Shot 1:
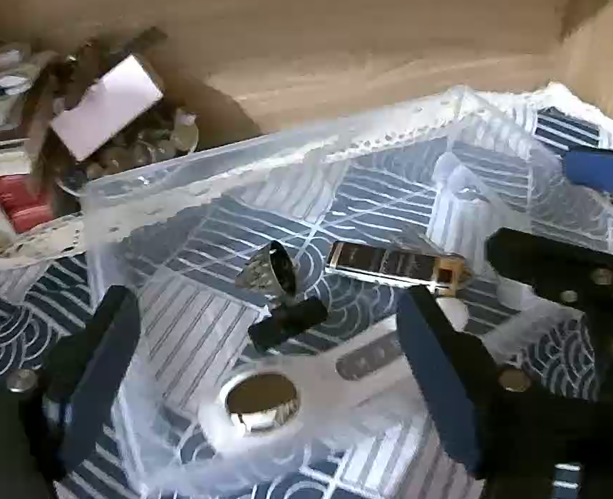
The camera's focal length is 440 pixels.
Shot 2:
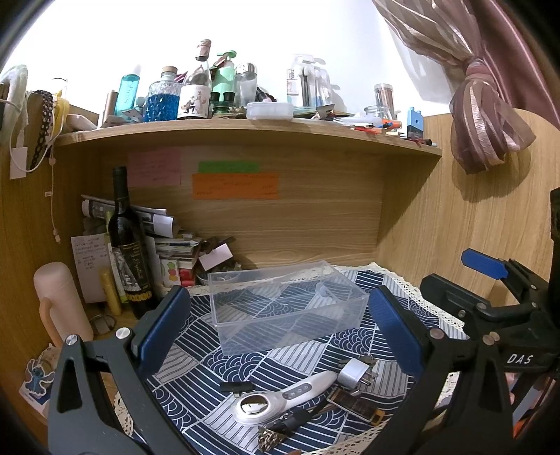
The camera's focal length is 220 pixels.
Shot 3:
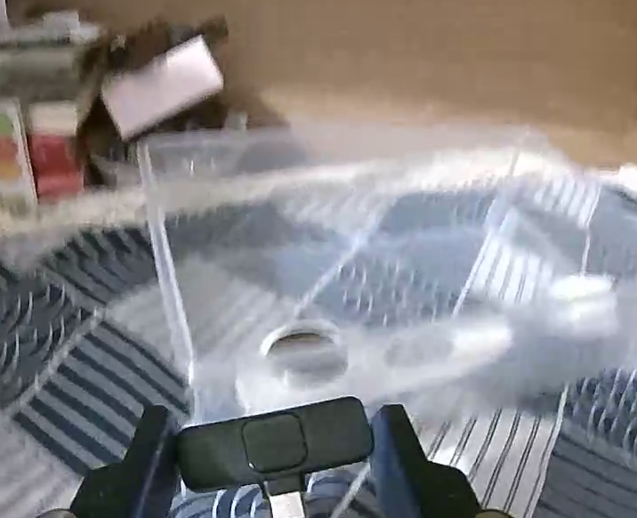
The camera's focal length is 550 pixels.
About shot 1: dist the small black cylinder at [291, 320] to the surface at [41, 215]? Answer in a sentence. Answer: The straight-line distance between the small black cylinder at [291, 320] and the surface at [41, 215] is 6.7 inches.
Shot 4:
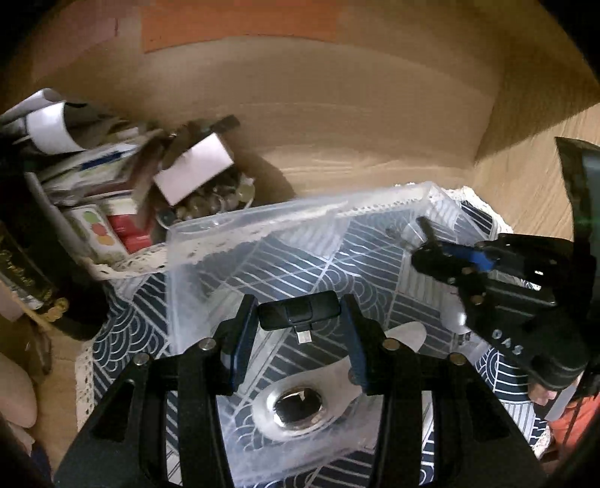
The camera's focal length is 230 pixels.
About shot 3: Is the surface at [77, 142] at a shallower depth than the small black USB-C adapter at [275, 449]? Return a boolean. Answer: false
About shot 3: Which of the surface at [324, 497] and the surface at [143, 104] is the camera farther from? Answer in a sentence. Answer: Of the surface at [324, 497] and the surface at [143, 104], the camera is farther from the surface at [143, 104].
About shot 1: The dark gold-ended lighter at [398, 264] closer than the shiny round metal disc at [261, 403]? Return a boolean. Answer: false
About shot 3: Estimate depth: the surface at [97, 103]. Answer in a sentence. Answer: The z-distance from the camera to the surface at [97, 103] is 12.0 inches.
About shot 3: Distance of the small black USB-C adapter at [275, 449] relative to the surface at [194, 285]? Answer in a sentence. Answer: Taking depth into account, the surface at [194, 285] and the small black USB-C adapter at [275, 449] are 7.5 inches apart.
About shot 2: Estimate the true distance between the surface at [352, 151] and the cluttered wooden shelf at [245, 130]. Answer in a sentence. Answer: The actual distance between the surface at [352, 151] and the cluttered wooden shelf at [245, 130] is close to 12.5 inches.
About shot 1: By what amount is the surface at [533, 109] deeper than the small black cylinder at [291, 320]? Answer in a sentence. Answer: The surface at [533, 109] is more remote from the camera than the small black cylinder at [291, 320] by 5.4 inches.
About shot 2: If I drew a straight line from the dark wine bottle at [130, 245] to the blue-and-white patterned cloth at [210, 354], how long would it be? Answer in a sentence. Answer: The estimated distance from the blue-and-white patterned cloth at [210, 354] to the dark wine bottle at [130, 245] is 8.6 inches.
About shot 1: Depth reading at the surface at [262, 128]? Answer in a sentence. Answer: The surface at [262, 128] has a depth from the camera of 14.6 inches.
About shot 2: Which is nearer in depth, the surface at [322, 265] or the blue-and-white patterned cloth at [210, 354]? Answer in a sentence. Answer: For the surface at [322, 265] versus the blue-and-white patterned cloth at [210, 354], closer to the camera is the blue-and-white patterned cloth at [210, 354].
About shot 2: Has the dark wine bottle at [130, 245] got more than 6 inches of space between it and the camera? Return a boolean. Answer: true
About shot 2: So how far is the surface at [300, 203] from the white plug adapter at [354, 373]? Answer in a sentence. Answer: In the real scene, the surface at [300, 203] and the white plug adapter at [354, 373] are separated by 16.0 inches, point to point.
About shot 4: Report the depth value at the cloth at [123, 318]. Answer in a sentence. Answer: The depth of the cloth at [123, 318] is 6.0 inches.
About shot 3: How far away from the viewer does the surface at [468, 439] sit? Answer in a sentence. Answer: From where the picture was taken, the surface at [468, 439] is about 9.1 inches away.
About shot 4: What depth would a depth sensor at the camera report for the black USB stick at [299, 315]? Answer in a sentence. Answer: The z-distance from the camera to the black USB stick at [299, 315] is 4.4 inches.
